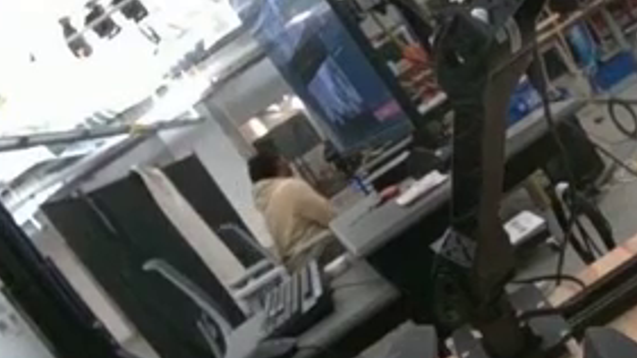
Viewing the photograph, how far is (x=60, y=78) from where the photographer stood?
4255 mm

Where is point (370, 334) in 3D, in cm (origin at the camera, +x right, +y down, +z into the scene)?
(8.1, 24.0, 112.9)

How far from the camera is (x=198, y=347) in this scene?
3565 mm

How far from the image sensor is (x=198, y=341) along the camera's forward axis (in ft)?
11.70

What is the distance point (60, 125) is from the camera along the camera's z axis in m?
4.31

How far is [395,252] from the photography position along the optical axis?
1131 millimetres

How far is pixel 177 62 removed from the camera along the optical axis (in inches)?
173.16

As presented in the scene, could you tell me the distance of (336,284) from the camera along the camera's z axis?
4.425 feet

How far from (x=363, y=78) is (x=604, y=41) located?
4.22 m

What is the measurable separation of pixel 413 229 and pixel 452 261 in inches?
15.74

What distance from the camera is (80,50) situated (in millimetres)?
4263

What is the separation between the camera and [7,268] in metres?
0.74

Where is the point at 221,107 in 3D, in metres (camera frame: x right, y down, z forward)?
(-0.571, -0.426, 4.672)

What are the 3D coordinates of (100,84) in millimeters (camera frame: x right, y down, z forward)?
(-1171, -508, 4335)

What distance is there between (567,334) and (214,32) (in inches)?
155.34

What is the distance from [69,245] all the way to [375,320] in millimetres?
2821

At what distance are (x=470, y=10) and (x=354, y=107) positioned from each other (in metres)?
0.79

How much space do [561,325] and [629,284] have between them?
0.286 ft
